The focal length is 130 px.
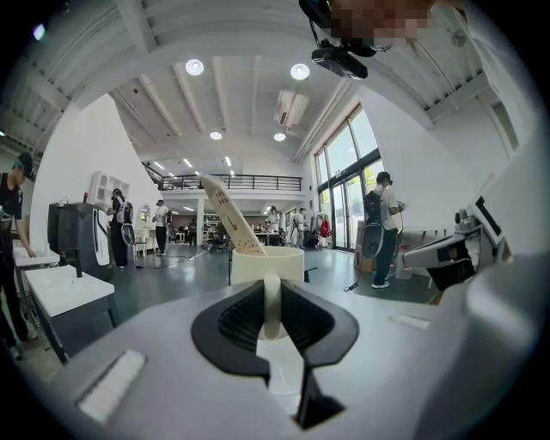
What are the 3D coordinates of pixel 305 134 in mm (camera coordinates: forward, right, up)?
(5381, 1449, 3901)

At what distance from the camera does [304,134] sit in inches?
212.12

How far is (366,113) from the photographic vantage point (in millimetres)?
2393

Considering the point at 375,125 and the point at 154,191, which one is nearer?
the point at 375,125

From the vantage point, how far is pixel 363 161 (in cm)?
307.5

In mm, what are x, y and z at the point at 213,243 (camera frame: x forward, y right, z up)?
(4681, -2340, -994)

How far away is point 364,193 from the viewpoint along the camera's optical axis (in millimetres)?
3147

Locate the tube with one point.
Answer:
(230, 216)

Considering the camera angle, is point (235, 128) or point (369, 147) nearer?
point (369, 147)

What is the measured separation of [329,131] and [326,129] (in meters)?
0.134

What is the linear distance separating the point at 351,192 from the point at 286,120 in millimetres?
3718

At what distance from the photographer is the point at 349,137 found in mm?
3596

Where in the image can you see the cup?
(267, 265)

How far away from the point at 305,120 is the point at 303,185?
10.367ft

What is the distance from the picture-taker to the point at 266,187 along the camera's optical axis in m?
6.676

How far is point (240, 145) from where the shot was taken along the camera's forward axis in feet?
20.976

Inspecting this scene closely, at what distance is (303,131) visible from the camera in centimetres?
540.4

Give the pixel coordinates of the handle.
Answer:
[272, 305]

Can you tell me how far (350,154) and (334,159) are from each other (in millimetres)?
869

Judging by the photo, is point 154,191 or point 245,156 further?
point 245,156
